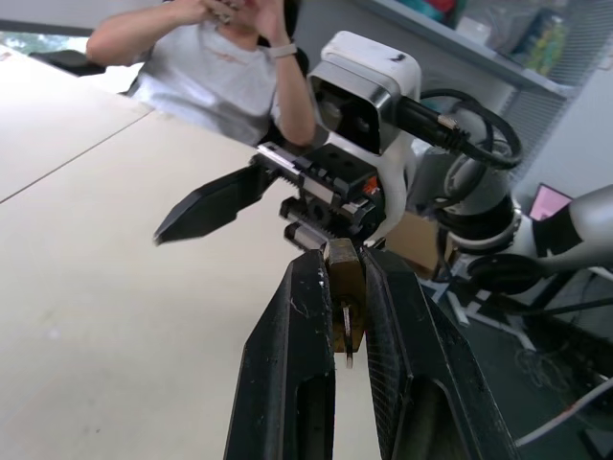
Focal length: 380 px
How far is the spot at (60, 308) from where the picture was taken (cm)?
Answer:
24.1 centimeters or so.
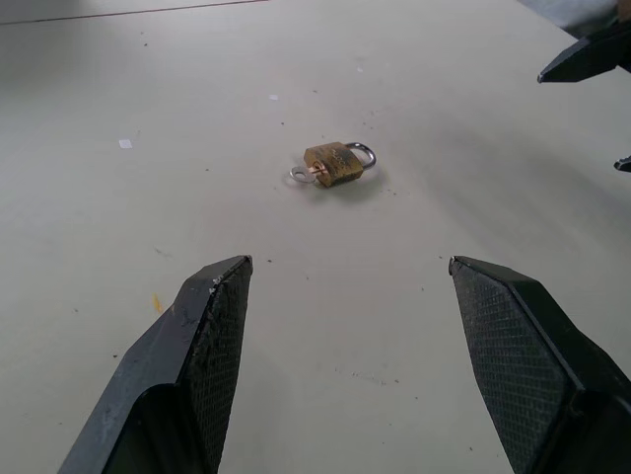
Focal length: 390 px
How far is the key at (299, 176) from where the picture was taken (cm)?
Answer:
19.6 centimeters or so.
